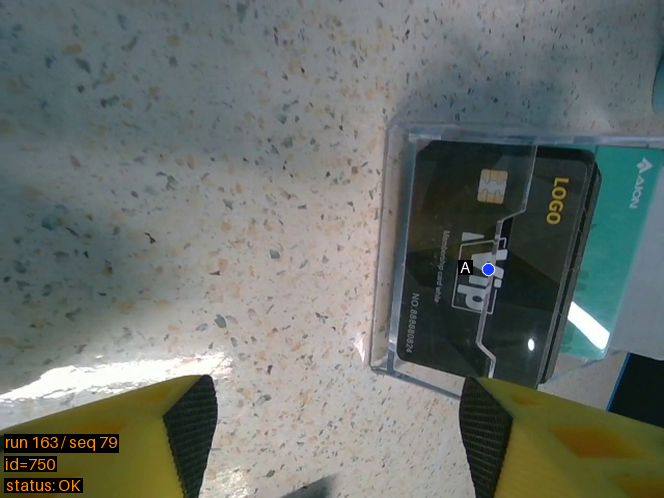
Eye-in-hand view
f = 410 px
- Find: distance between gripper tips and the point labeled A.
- 0.079 meters
